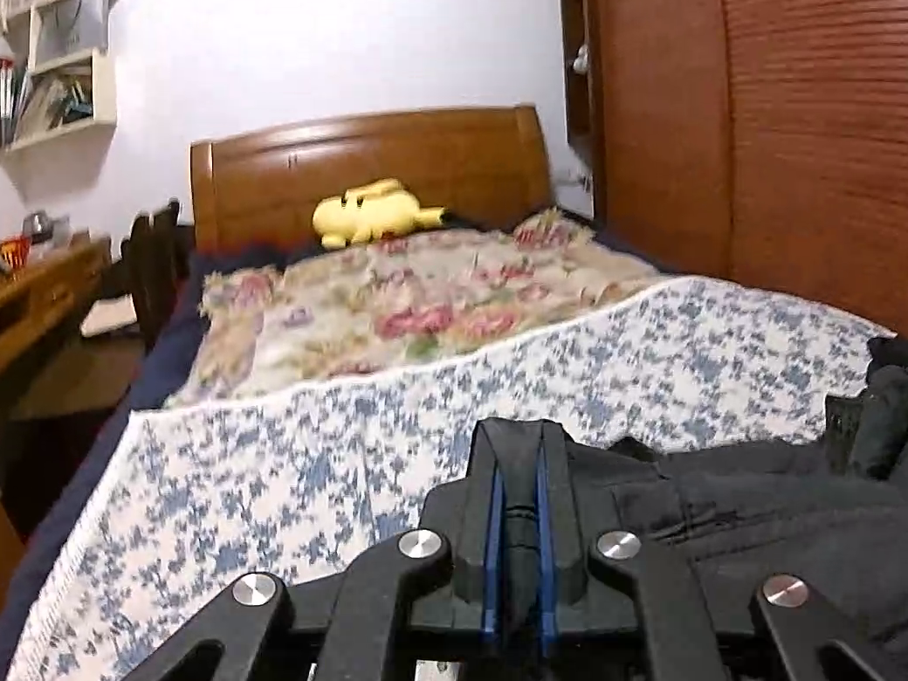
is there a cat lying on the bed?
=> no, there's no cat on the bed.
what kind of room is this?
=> a bedroom
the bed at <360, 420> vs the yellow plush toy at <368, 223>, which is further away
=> yellow plush toy
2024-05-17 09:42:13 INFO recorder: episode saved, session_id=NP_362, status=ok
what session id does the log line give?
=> the session id in the log is NP_362.
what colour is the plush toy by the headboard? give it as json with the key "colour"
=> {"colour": "yellow"}
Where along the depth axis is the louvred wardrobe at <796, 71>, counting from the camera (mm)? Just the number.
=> 1032
